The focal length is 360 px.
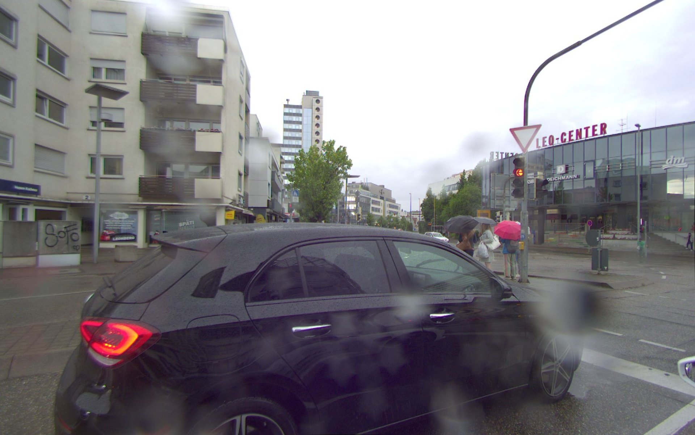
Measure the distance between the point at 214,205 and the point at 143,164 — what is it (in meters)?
4.88

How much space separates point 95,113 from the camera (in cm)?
1295

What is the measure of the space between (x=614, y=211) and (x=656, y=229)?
25.9ft

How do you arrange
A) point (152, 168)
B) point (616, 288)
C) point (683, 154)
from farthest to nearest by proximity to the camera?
point (683, 154) → point (152, 168) → point (616, 288)

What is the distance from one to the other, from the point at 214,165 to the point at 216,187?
304 centimetres

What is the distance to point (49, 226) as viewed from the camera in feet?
39.3

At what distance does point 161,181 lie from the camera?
2128cm

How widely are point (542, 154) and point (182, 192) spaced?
63.3 feet

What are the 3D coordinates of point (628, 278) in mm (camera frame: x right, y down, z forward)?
(8169, 1643, 10445)

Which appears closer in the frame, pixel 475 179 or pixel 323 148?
pixel 323 148

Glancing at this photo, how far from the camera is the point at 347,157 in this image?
3134cm

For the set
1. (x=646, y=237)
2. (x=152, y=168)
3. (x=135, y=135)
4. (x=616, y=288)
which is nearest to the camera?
(x=616, y=288)

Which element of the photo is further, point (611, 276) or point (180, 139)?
point (180, 139)

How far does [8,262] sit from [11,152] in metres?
8.95

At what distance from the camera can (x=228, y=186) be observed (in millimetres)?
24077

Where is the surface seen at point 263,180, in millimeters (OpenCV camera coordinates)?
(-7809, -3434, 32241)

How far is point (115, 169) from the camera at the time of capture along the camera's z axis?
71.0ft

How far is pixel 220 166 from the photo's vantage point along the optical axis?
22125 mm

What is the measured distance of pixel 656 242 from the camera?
3732cm

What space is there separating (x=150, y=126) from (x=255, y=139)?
37.9 ft

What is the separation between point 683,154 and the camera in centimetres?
3371

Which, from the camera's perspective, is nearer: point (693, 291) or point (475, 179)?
point (693, 291)

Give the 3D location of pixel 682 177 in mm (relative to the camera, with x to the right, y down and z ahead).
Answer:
(31448, -3872, 33766)
